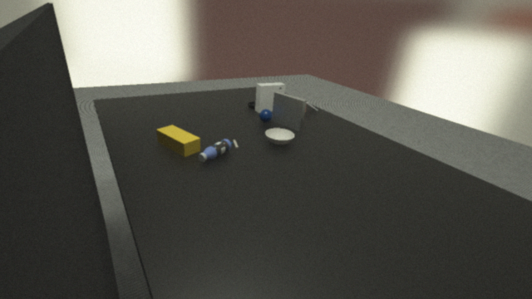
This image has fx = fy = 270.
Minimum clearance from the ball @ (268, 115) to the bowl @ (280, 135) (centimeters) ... 15
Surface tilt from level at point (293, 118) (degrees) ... 90
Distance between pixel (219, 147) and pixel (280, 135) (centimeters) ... 32
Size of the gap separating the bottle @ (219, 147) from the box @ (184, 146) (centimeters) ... 5
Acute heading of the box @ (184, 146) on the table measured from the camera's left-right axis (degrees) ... 38
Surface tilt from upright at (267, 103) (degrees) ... 0
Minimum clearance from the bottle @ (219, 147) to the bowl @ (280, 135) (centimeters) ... 17
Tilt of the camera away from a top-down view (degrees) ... 63
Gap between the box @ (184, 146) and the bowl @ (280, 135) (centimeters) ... 28
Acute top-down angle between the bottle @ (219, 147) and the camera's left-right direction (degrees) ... 59
